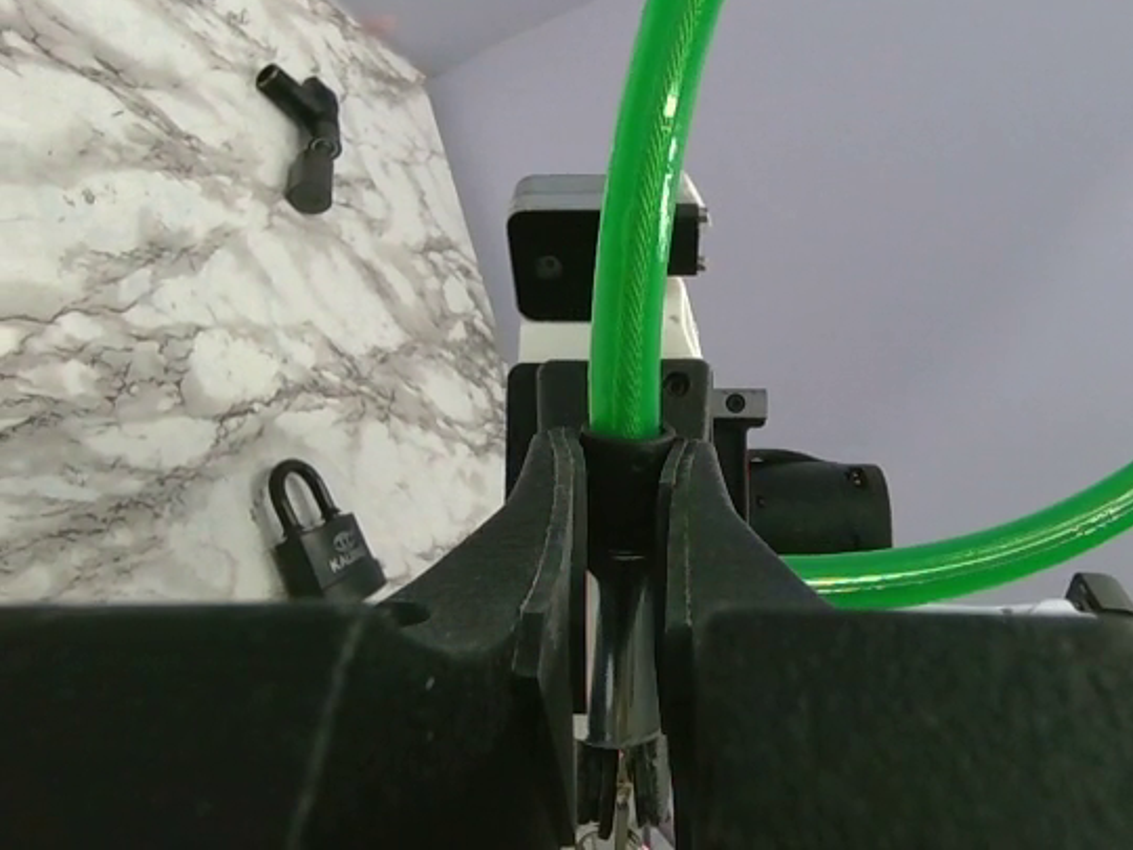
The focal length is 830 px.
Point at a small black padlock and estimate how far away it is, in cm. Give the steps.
Position in the image: (324, 561)
Edge pixels: (275, 554), (351, 514)
Size in pixels = √((351 − 275)² + (554 − 514)²) = 86 px
True size ≈ 4.5 cm
Distance from the camera = focal length × true size ÷ size in pixels = 830 × 4.5 ÷ 86 = 43.4 cm
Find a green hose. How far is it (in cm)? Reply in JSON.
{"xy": [934, 571], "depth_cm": 17.3}
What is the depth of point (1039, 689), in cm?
3.2
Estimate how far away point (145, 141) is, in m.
0.450
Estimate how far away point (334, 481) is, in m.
0.504
